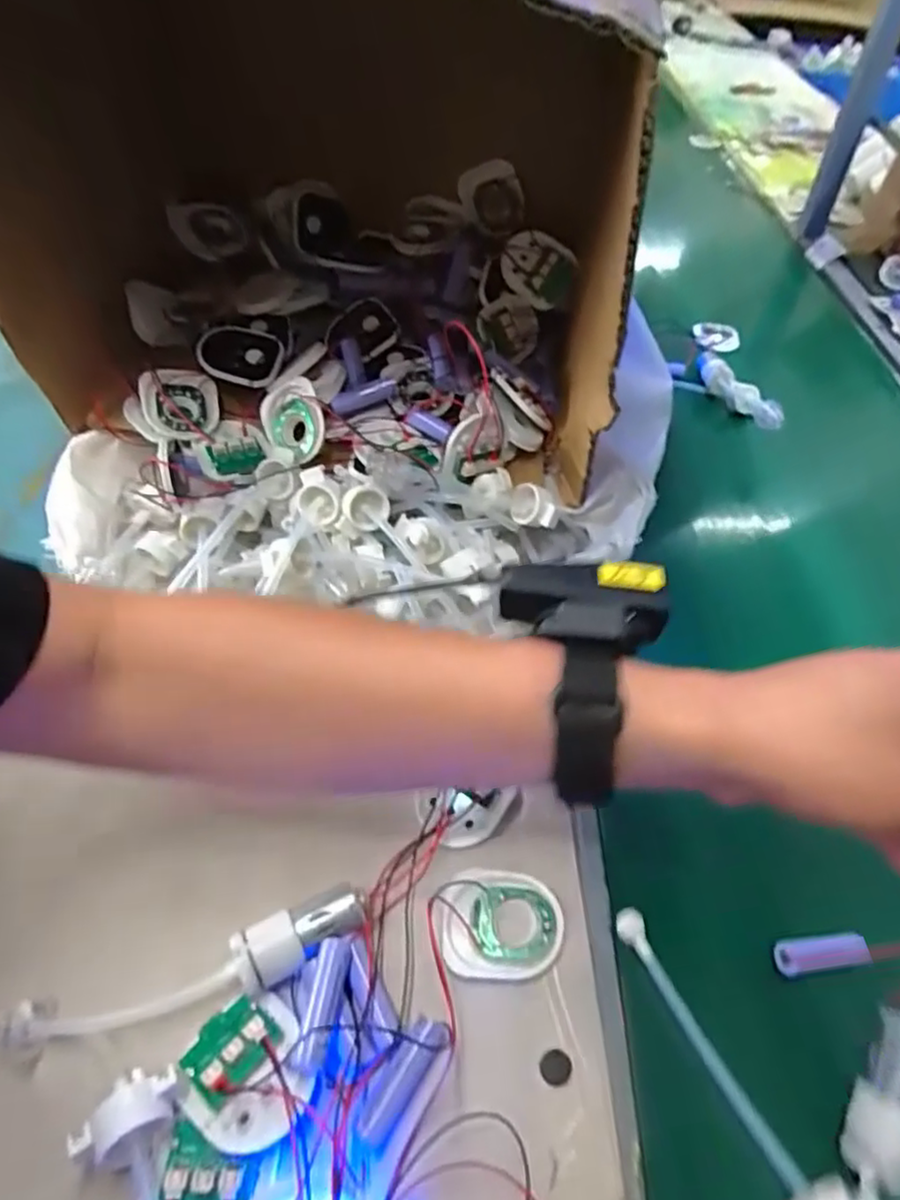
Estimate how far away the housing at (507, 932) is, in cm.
32.1
